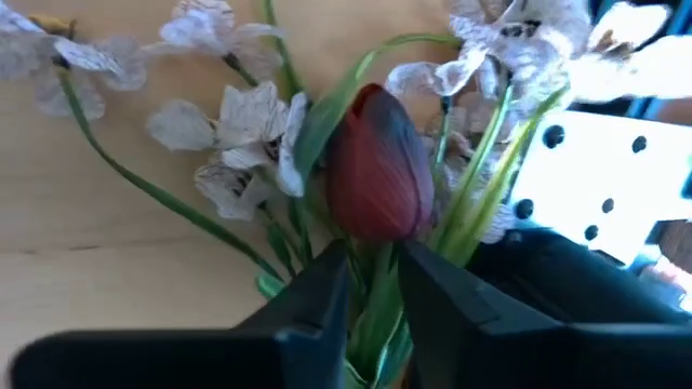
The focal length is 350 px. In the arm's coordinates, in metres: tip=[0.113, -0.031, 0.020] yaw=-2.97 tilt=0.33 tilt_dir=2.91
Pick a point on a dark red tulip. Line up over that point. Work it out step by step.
Dark red tulip: at (372, 162)
Going straight down, the gripper lands at: (378, 251)
Error right in the picture ≈ -0.002 m
Error up in the picture ≈ 0.029 m
Picture right, in the arm's axes = (cos(yaw), sin(yaw)) = (cos(-2.97), sin(-2.97)) = (-0.985, -0.171)
Picture up, in the arm's axes = (-sin(yaw), cos(yaw)) = (0.171, -0.985)
Move = error right × picture right + error up × picture up = -0.002 × (-0.985, -0.171) + 0.029 × (0.171, -0.985) = (0.007, -0.028) m
Goal = tip + move = (0.113, -0.031) + (0.007, -0.028) = (0.120, -0.059) m
Length of the move = √(0.007² + (-0.028)²) = 0.029 m
Already lined up (within 0.02 m)? 0.029 ≥ 0.02, so no
